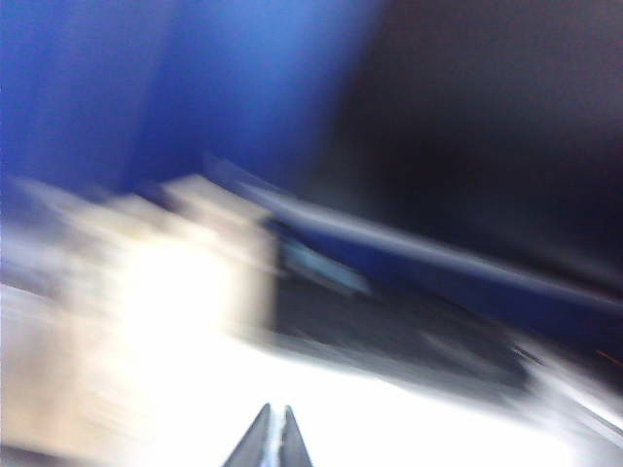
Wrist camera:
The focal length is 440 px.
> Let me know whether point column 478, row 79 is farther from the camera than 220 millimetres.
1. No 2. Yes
2
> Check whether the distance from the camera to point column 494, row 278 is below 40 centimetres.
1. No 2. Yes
1
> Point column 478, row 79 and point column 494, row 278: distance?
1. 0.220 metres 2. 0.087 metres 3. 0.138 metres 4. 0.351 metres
4
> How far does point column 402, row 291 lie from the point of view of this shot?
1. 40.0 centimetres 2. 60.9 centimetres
2
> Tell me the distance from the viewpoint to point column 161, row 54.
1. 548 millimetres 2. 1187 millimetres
1
